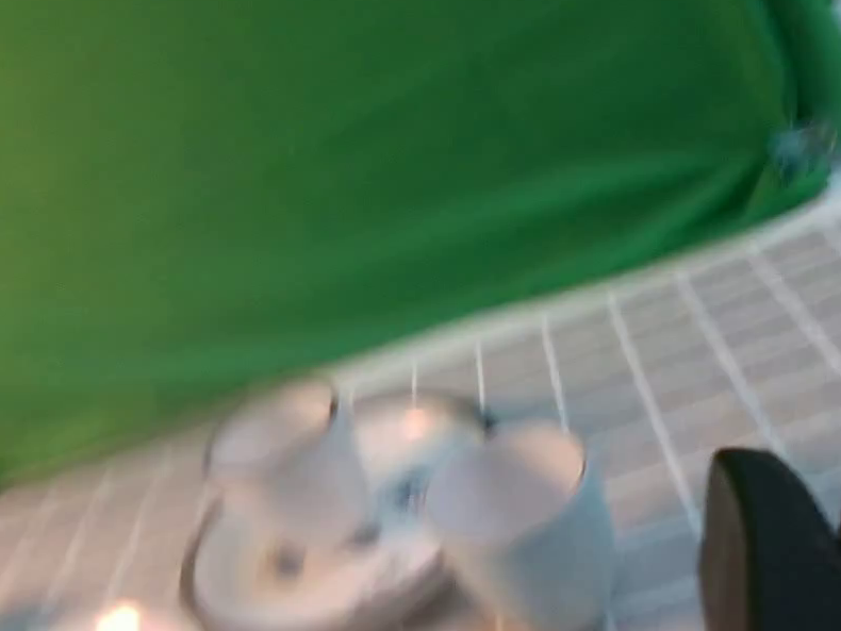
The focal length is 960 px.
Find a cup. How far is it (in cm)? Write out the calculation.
Position in the image: (517, 512)
Edges: (455, 577), (605, 500)
Span in the image = √((605 - 455)² + (577 - 500)²) = 169 px
Actual span ≈ 6.3 cm
Depth = focal length · actual span / span in the image = 960 · 6.3 / 169 = 35.8 cm
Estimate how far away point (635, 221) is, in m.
0.640
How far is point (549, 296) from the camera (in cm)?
64.3
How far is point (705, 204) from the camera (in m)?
0.629
